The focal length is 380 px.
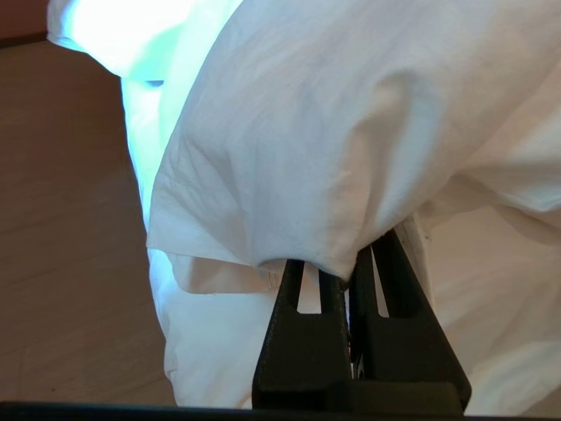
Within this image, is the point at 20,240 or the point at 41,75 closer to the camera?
the point at 20,240

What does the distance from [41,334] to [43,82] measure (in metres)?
1.220

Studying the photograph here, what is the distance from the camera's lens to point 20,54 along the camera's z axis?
1.844m

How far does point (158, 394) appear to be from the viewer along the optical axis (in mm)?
774

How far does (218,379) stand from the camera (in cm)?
27.4

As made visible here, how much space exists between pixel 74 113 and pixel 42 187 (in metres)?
0.407

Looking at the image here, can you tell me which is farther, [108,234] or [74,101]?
[74,101]

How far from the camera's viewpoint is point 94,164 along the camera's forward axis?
1287 millimetres

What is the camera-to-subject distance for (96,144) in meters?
1.361

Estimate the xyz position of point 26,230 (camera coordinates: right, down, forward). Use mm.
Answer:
(-708, 57, 1107)

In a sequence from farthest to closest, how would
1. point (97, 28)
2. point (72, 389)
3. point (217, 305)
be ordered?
point (72, 389), point (97, 28), point (217, 305)

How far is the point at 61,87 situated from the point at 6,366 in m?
1.200

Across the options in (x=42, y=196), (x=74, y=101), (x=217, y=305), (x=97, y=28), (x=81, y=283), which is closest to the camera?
(x=217, y=305)

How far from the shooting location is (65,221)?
1122mm

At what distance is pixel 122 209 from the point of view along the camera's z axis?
3.735 feet

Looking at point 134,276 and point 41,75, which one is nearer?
point 134,276

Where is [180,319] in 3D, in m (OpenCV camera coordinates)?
(-0.074, 0.082, 0.291)

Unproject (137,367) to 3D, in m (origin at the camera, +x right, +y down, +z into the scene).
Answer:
(-0.299, 0.331, 0.816)

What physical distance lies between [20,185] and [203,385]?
123.7 centimetres

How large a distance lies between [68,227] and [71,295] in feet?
0.772

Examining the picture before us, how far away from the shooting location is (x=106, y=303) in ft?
3.052

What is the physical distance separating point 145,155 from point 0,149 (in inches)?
49.83

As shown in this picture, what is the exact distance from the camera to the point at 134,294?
3.087ft
